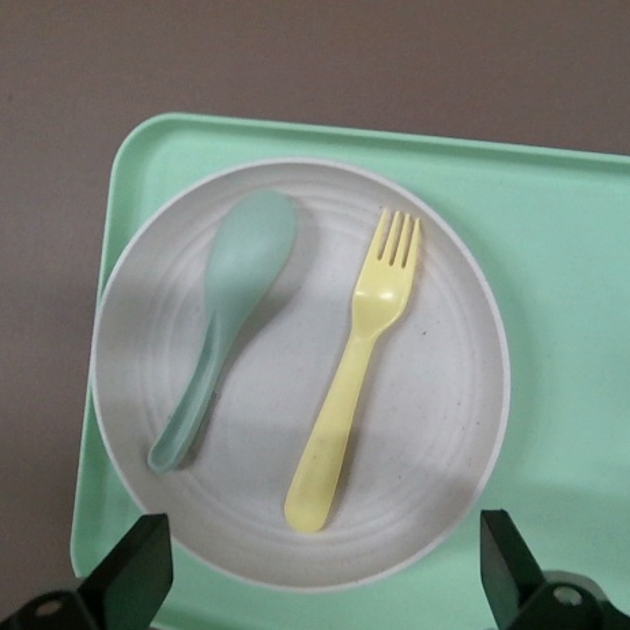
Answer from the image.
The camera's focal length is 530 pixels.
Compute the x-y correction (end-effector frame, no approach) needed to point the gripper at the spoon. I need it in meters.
Move the gripper 0.036 meters to the left and 0.090 meters up.

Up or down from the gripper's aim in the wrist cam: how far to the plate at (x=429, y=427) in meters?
Jog 0.003 meters up.

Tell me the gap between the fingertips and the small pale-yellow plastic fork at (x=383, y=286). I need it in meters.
Roughly 0.111 meters.

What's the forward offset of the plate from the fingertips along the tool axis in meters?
0.084 meters from the fingertips.

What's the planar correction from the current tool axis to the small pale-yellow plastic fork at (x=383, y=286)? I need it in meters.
The alignment correction needed for the small pale-yellow plastic fork at (x=383, y=286) in the gripper's frame is 0.021 meters to the right and 0.070 meters up.

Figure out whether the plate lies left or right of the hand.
Right, that's it.

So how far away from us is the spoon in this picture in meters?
0.234 meters.

